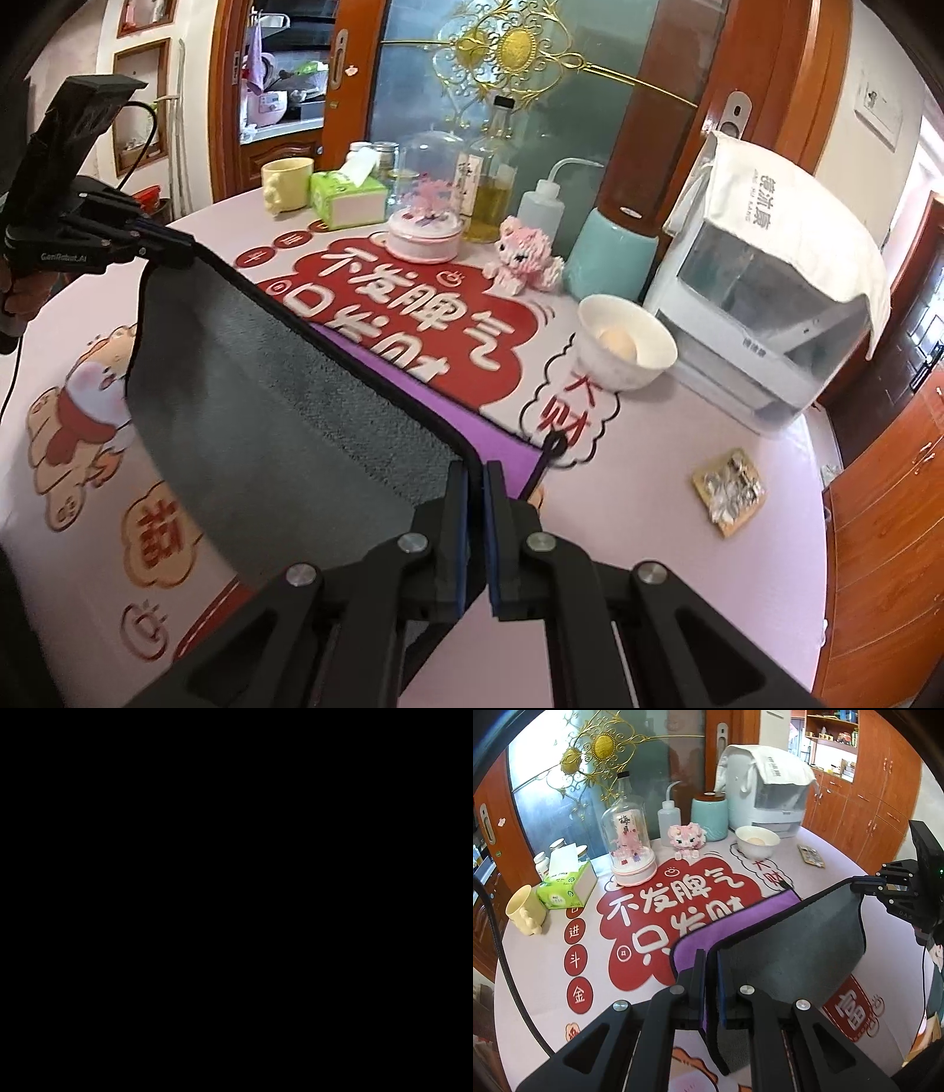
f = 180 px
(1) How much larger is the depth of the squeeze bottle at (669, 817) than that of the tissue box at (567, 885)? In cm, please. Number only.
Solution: 13.6
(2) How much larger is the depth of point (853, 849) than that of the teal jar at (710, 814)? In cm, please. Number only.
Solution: 90.0
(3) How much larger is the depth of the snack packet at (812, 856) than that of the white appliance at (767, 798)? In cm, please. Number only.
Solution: 6.6
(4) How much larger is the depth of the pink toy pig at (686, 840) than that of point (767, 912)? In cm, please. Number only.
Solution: 8.6
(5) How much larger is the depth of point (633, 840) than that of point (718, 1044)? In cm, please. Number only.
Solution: 23.4
